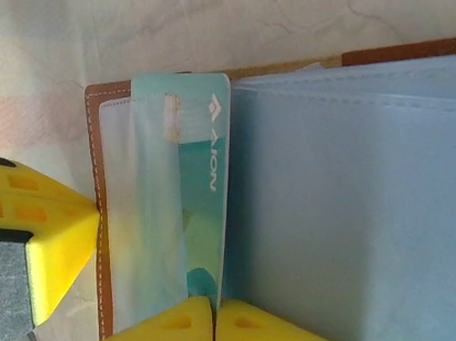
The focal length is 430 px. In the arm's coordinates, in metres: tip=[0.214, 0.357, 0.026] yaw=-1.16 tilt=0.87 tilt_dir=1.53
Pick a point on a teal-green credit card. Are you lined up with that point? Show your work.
Teal-green credit card: at (198, 97)
Spot straight below the gripper: (255, 304)
Error right in the picture ≈ -0.012 m
Error up in the picture ≈ 0.049 m
Picture right, in the arm's axes = (cos(yaw), sin(yaw)) = (cos(-1.16), sin(-1.16)) = (0.399, -0.917)
Picture up, in the arm's axes = (-sin(yaw), cos(yaw)) = (0.917, 0.399)
Move = error right * picture right + error up * picture up = -0.012 * (0.399, -0.917) + 0.049 * (0.917, 0.399) = (0.040, 0.031) m
Target = tip + move = (0.214, 0.357) + (0.040, 0.031) = (0.254, 0.388) m
Length of the move = sqrt(0.040^2 + 0.031^2) = 0.051 m
Lined up (within 0.02 m)? 0.051 >= 0.02, so no
